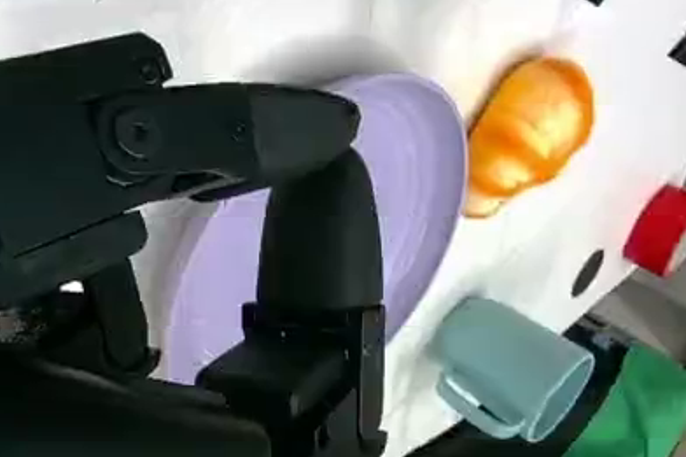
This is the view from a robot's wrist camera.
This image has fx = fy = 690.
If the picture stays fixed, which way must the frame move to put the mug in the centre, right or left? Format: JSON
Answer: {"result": "right"}
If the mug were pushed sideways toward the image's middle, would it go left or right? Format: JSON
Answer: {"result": "left"}
